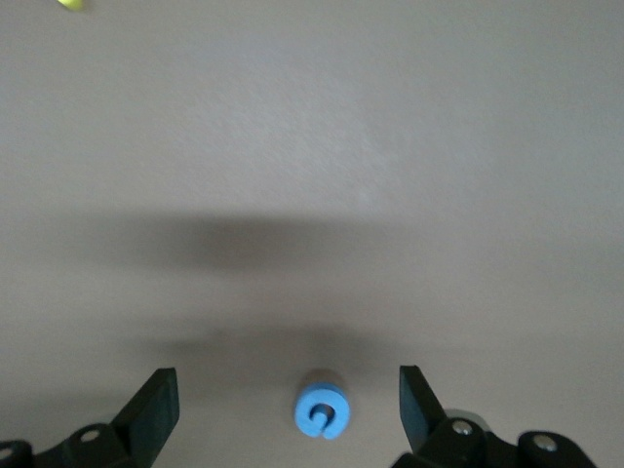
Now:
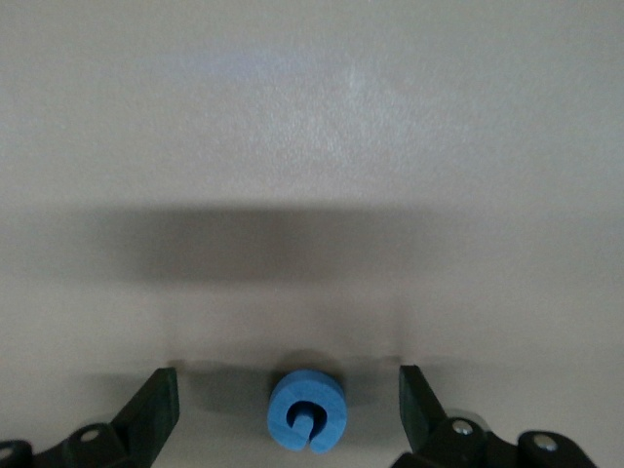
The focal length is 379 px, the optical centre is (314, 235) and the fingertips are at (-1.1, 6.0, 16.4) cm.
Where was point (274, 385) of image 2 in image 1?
[299, 392]
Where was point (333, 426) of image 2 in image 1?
[339, 421]
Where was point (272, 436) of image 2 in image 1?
[298, 426]
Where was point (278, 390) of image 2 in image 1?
[303, 396]
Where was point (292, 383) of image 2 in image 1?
[312, 391]
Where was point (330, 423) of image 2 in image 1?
[337, 419]
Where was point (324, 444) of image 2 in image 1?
[333, 432]
